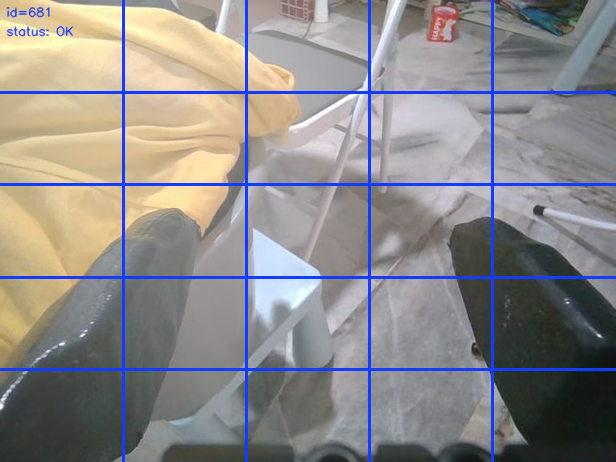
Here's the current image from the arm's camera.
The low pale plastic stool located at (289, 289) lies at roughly 606 millimetres from the camera.
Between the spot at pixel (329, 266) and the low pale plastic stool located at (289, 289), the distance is 370 millimetres.
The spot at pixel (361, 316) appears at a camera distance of 880 millimetres.
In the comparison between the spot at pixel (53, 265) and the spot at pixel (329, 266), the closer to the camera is the spot at pixel (53, 265).
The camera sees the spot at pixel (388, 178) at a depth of 1197 millimetres.
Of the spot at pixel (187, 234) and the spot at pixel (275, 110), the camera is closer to the spot at pixel (187, 234).
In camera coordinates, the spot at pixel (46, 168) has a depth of 219 millimetres.
